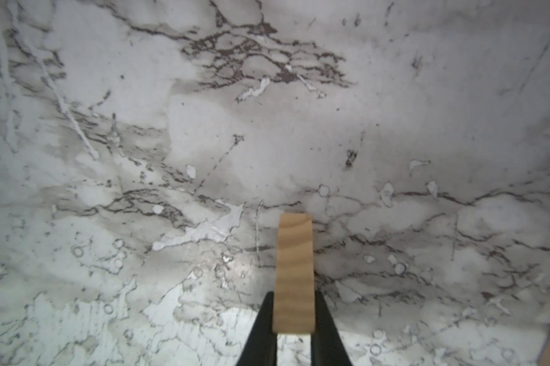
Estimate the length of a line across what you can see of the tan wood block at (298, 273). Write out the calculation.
True size ≈ 1.4 cm
Edges: (276, 273), (313, 273)
Size in pixels = 313 - 276 = 37 px
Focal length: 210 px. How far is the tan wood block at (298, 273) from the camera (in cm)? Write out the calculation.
Distance from the camera = focal length · true size / size in pixels = 210 · 1.4 / 37 = 7.9 cm
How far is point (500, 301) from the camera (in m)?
0.095
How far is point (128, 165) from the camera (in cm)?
9.7
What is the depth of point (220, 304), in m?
0.104
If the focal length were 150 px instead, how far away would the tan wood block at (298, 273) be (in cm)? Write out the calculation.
Distance from the camera = focal length · true size / size in pixels = 150 · 1.4 / 37 = 5.7 cm
